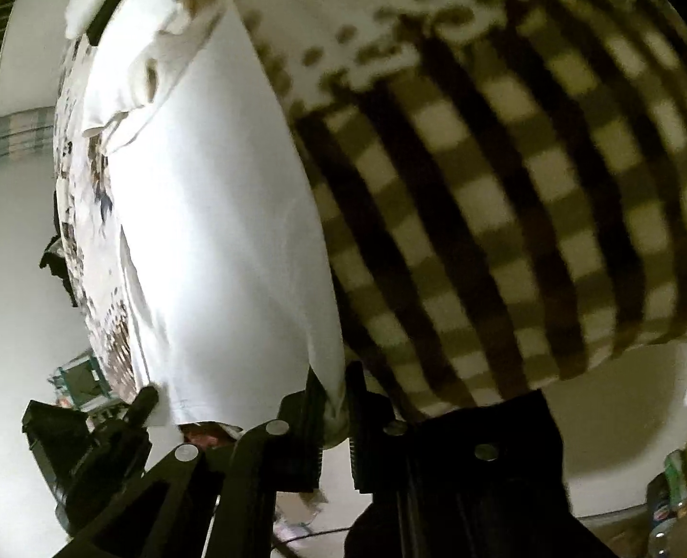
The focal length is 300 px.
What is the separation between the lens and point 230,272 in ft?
0.493

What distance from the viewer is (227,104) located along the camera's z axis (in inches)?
5.03

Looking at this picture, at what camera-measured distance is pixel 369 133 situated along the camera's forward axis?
0.344 ft

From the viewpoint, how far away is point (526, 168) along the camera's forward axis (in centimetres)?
8.1

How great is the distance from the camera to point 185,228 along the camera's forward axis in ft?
0.521

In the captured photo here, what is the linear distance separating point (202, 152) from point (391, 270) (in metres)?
0.121

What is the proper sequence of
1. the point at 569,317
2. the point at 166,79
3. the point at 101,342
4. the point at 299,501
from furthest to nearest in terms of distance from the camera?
the point at 299,501
the point at 101,342
the point at 166,79
the point at 569,317

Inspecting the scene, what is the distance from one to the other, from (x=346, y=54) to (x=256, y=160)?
0.213 ft

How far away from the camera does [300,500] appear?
1045 mm

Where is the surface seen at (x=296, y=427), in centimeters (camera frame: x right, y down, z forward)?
(-1.3, 4.2, 7.5)

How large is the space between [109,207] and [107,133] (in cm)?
11.2

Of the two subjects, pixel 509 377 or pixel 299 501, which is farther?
pixel 299 501

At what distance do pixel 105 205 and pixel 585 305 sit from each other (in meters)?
0.468

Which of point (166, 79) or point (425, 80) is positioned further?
point (166, 79)

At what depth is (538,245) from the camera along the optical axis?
0.282 ft

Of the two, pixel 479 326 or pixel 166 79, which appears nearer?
pixel 479 326

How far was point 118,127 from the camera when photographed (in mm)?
196

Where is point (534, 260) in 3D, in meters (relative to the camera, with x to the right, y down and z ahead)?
(0.067, -0.007, 0.088)

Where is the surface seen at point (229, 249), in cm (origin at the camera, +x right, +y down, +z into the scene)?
(-6.0, -1.6, 14.6)

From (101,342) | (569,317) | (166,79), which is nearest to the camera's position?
(569,317)

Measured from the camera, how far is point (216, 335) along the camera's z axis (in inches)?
6.81

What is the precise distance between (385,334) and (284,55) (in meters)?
0.145

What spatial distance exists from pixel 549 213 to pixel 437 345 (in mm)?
70
